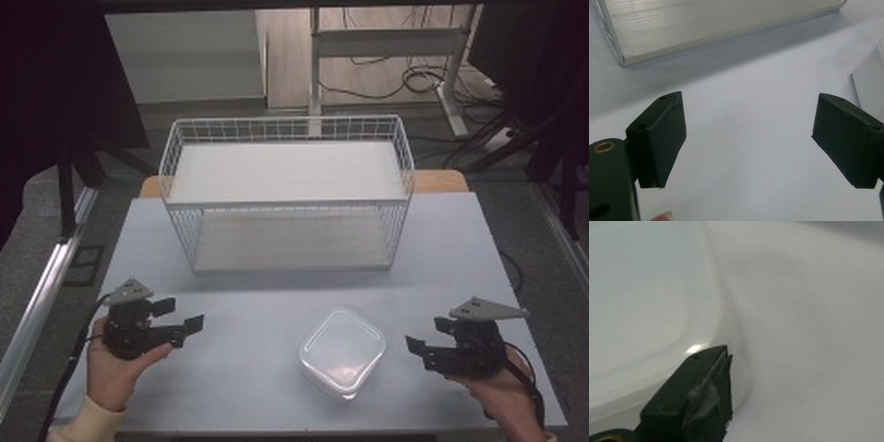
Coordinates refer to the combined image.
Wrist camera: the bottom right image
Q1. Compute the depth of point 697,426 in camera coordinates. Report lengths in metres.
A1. 0.076

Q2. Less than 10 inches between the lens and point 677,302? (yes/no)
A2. Yes

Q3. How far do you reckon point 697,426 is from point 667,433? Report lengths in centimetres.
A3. 0.7

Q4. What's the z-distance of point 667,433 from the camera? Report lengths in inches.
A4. 2.8

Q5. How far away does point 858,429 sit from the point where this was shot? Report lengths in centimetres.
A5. 16.7

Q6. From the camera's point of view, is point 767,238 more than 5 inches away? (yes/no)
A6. Yes

